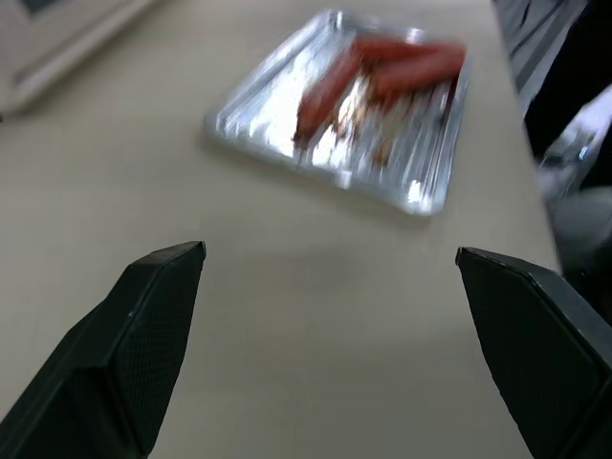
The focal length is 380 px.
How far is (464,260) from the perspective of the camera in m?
0.098

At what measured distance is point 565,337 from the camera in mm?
62

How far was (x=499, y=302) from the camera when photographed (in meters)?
0.080

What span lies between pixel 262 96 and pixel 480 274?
0.200 m

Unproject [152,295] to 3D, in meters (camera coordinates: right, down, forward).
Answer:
(-0.028, 0.012, 0.069)

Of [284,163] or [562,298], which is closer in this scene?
[562,298]

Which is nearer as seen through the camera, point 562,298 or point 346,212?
point 562,298

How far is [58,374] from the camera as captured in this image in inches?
2.18

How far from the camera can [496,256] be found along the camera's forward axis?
0.090 meters

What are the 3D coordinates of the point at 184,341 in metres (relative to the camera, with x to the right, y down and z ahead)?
(-0.027, 0.025, 0.085)

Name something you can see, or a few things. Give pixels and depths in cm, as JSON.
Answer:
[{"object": "tray", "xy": [340, 106], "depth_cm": 25.2}]

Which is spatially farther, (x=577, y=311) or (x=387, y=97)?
(x=387, y=97)

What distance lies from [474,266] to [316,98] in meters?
0.185

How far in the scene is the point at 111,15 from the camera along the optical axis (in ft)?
0.886

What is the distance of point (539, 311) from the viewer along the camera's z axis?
67mm

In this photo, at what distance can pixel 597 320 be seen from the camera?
6.3 cm

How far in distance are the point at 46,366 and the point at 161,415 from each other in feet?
0.081

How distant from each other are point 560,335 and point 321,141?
0.182 metres
